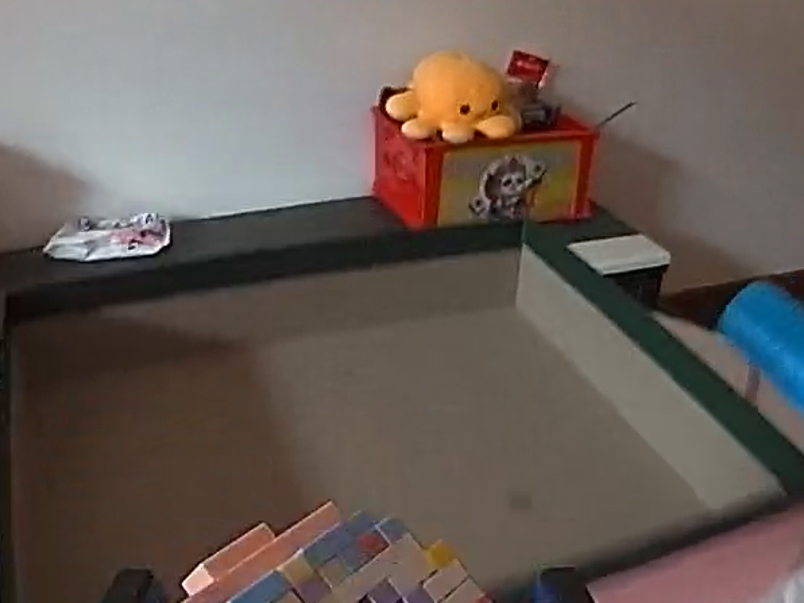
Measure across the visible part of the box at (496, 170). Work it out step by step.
Real size ≈ 36.4 cm
Endpoints: (374, 164), (589, 175)
Size in pixels = √((589 − 374)² + (175 − 164)²) = 215 px
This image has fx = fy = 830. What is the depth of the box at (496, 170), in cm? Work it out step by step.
Depth = focal length × real size ÷ size in pixels = 830 × 36.4 ÷ 215 = 140.5 cm
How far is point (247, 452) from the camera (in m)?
0.361
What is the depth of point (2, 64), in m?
1.128
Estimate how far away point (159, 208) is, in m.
1.343
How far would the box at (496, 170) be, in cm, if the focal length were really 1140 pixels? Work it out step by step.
Depth = focal length × real size ÷ size in pixels = 1140 × 36.4 ÷ 215 = 193.0 cm
